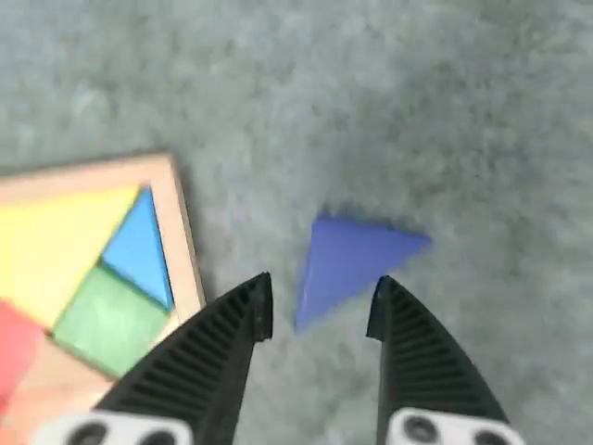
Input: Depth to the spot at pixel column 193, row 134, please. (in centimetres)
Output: 16.8cm
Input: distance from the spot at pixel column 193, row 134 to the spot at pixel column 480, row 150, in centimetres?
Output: 11.4cm
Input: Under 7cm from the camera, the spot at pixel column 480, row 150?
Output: no
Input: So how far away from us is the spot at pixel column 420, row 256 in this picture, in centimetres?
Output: 17.5cm
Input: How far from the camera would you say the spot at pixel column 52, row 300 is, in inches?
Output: 6.8in
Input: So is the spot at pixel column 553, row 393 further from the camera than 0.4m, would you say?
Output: no
